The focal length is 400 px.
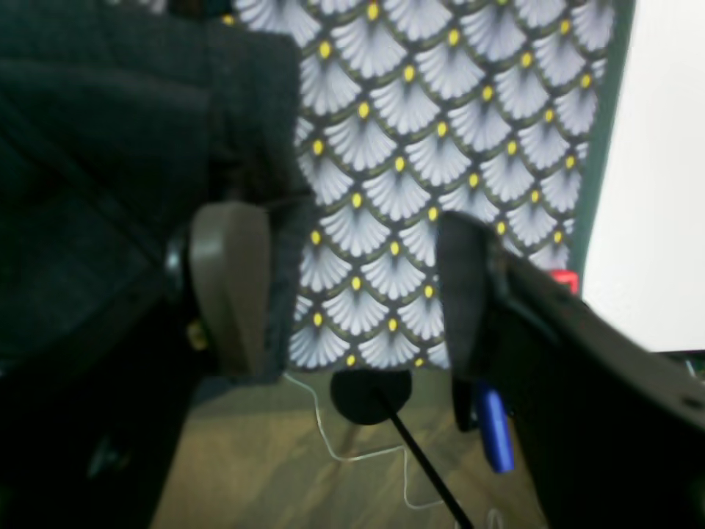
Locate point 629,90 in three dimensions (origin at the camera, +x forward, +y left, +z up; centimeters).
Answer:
(21.3, -14.7, 9.3)

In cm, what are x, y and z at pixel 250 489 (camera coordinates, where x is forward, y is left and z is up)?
(104.2, 26.7, -58.7)

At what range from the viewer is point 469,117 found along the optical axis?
0.625 feet

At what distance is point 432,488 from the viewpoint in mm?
1206

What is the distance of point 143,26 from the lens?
123 millimetres

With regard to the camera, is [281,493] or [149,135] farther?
[281,493]

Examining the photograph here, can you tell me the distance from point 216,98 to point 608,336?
12.7cm

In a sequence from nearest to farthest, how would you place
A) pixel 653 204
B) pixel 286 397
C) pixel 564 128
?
pixel 564 128 < pixel 653 204 < pixel 286 397

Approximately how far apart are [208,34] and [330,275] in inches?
4.24

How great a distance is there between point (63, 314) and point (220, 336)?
10.6 cm

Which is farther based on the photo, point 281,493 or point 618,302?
point 281,493

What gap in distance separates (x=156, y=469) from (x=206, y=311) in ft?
0.098

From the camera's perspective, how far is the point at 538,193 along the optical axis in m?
0.210

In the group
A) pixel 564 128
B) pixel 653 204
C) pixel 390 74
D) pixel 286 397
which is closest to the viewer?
pixel 390 74

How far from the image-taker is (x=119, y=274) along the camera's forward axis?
147 mm

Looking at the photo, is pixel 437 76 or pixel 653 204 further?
pixel 653 204

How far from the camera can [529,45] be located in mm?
190

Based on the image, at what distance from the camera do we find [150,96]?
11.9 cm

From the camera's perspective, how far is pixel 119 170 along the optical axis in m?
0.130

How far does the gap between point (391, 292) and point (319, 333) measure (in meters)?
0.041

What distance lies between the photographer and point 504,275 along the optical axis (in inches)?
3.18

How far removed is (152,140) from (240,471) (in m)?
1.087

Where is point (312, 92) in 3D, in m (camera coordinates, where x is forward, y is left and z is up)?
(0.171, 0.017, 0.073)
